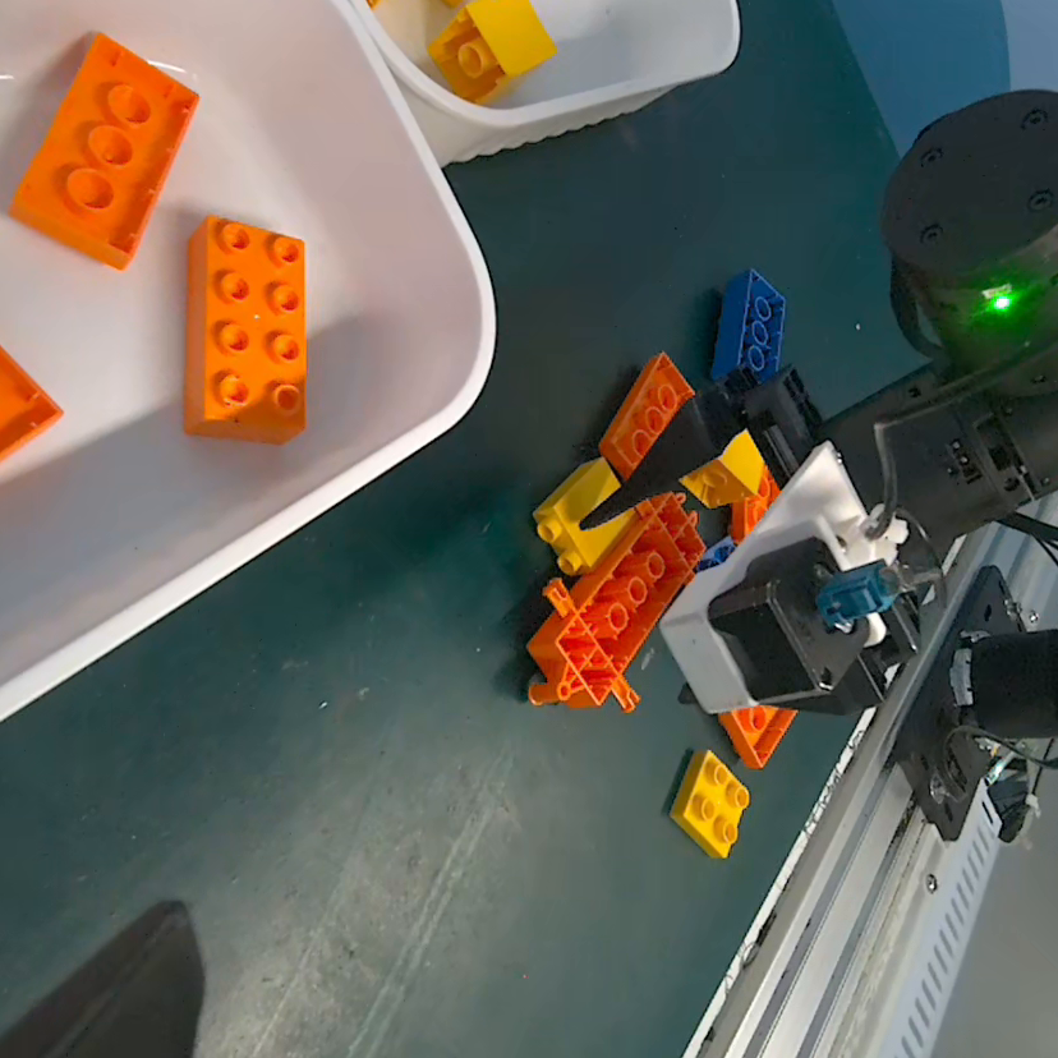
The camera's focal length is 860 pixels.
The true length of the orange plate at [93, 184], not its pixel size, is 6.3 centimeters.
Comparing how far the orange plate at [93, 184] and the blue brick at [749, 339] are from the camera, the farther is the blue brick.
